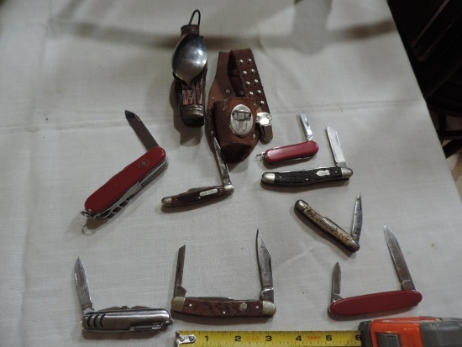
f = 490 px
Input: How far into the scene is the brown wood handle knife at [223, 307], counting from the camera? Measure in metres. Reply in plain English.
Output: The brown wood handle knife at [223, 307] appears at a camera distance of 0.434 m.
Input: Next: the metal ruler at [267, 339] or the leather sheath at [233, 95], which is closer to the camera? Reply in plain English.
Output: Between the metal ruler at [267, 339] and the leather sheath at [233, 95], the lens is nearest to the metal ruler.
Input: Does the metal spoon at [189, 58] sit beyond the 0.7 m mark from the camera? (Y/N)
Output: N
